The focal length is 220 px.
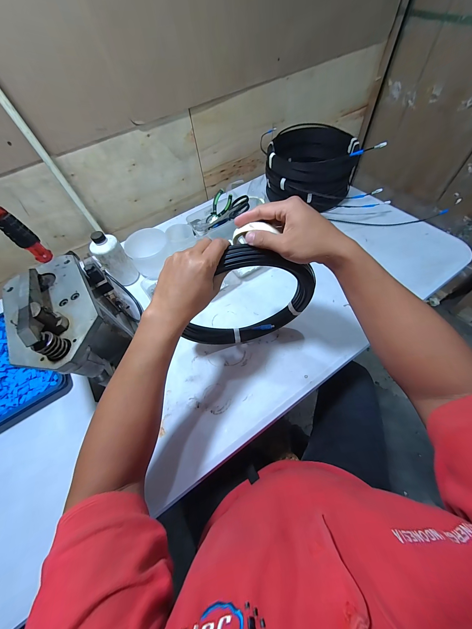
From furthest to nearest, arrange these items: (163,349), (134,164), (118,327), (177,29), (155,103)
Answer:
1. (134,164)
2. (155,103)
3. (177,29)
4. (118,327)
5. (163,349)

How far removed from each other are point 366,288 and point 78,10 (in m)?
0.827

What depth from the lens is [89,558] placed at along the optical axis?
19.6cm

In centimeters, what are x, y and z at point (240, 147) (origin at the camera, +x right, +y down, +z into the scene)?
(2.0, -69.6, 92.6)

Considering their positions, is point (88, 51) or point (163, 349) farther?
point (88, 51)

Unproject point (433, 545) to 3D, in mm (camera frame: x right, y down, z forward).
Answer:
(159, 186, 178)

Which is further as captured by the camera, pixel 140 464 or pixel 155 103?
pixel 155 103

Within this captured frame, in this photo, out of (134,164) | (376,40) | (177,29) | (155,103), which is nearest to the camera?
(177,29)

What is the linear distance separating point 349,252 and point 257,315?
1.087 ft

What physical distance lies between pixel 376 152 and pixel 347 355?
1286 millimetres

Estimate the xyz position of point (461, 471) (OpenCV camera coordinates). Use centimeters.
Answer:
(22.5, 15.7, 22.2)

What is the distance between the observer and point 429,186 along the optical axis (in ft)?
3.520

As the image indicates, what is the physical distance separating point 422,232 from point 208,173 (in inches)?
31.48

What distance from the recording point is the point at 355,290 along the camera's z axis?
30.1 centimetres

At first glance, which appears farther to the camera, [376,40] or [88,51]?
[376,40]

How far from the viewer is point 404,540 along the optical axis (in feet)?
0.611

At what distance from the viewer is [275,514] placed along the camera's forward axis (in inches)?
10.85

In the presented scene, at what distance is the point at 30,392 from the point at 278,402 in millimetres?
560

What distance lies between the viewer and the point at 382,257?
2.142 ft

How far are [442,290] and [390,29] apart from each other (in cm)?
121.5

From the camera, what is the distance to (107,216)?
815 mm

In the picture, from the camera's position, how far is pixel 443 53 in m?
0.835

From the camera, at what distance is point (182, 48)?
2.024 ft
